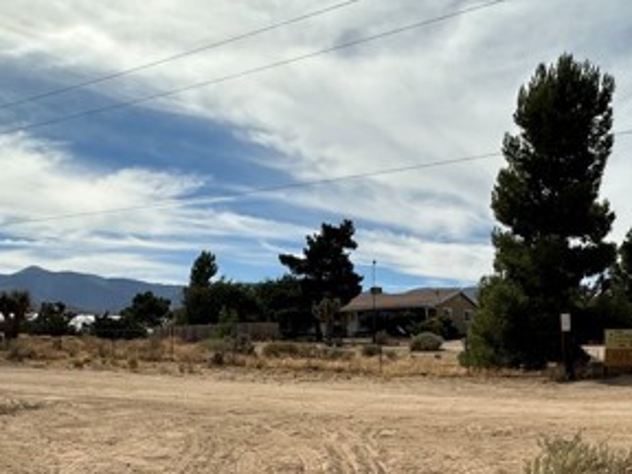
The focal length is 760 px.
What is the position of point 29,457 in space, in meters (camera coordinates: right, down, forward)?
(-3.71, 2.94, 10.47)

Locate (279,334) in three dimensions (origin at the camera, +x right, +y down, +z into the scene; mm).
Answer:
(-2760, 8187, 63282)

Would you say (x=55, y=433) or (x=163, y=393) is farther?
(x=163, y=393)

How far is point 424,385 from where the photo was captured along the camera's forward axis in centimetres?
1992

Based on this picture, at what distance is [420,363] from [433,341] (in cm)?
1645

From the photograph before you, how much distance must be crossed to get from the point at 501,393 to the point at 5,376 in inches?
635

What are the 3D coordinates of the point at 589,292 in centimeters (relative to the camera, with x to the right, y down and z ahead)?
(893, 182, 2374)

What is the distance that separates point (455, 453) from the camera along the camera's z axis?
9.44 meters

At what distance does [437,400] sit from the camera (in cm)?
1578

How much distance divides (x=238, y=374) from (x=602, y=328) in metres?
11.8

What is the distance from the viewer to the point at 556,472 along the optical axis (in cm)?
658

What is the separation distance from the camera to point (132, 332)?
57.7 meters

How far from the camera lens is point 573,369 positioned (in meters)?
21.2

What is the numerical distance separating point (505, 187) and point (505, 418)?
1266 cm

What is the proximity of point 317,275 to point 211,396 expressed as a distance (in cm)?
6269

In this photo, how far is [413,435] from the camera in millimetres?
10961

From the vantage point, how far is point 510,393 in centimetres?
1712

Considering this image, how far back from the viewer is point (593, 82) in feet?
78.5

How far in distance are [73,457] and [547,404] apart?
8737 millimetres
